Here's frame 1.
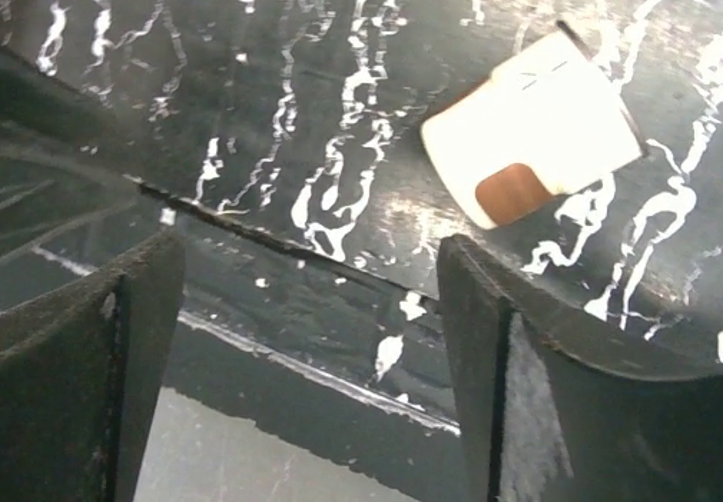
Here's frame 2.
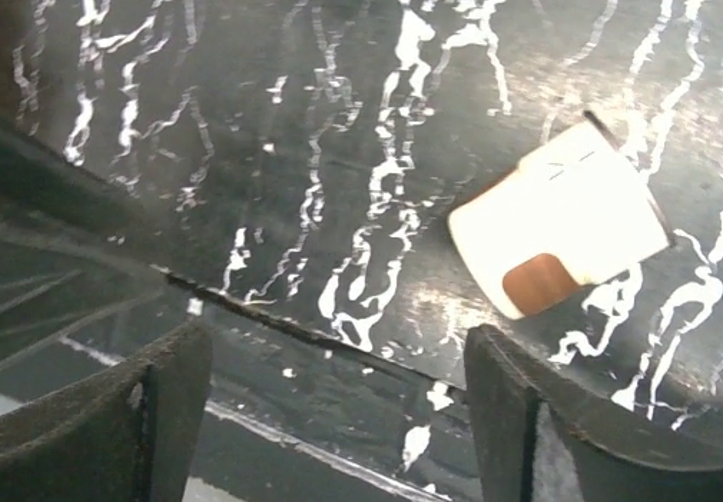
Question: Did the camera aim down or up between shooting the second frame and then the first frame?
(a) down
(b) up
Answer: (a)

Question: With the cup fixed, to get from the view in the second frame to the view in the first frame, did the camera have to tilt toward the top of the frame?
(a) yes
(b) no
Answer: (b)

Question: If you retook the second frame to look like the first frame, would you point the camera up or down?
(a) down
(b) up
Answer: (a)

